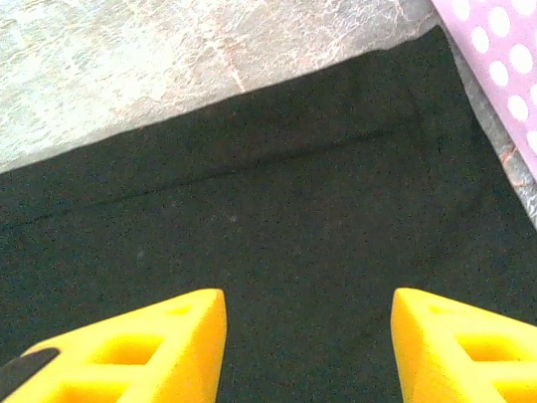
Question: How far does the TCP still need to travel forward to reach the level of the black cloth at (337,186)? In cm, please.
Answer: roughly 7.1 cm

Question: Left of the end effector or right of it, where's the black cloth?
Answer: right

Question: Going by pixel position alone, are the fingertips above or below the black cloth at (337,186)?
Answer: below

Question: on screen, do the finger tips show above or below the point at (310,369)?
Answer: above

